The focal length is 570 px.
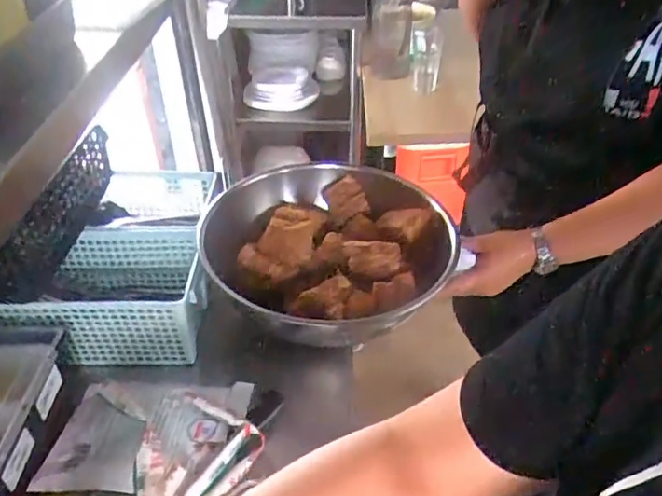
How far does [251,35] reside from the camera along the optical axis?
171.1cm

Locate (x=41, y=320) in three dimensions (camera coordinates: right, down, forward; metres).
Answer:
(-0.312, 0.078, 0.613)

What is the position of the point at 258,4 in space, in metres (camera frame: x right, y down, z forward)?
(-0.190, -0.641, 1.494)

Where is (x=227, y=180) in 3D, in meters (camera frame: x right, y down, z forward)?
(-0.349, -0.227, 1.909)

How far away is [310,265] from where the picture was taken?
0.711m

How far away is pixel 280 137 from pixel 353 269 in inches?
49.94

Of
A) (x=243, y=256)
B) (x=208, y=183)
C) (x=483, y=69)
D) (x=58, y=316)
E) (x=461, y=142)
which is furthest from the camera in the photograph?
(x=461, y=142)

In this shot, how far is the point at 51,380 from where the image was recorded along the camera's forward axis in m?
0.578

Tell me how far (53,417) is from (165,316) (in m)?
0.146

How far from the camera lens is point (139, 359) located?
66.9 cm

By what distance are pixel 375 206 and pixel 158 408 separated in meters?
0.374

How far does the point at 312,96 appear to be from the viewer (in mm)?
1786

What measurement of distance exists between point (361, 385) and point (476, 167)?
0.863 meters

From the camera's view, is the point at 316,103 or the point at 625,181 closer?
the point at 625,181

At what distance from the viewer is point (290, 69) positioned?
1798mm

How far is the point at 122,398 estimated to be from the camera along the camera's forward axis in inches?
23.79

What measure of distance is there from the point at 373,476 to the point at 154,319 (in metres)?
0.357

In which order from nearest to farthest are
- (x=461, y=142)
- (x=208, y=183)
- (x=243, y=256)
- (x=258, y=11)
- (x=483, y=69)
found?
1. (x=243, y=256)
2. (x=208, y=183)
3. (x=483, y=69)
4. (x=258, y=11)
5. (x=461, y=142)

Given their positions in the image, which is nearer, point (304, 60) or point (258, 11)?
point (258, 11)

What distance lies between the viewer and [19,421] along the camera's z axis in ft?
1.742

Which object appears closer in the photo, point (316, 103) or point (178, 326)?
point (178, 326)

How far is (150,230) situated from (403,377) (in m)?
1.020

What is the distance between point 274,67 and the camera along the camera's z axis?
72.31 inches
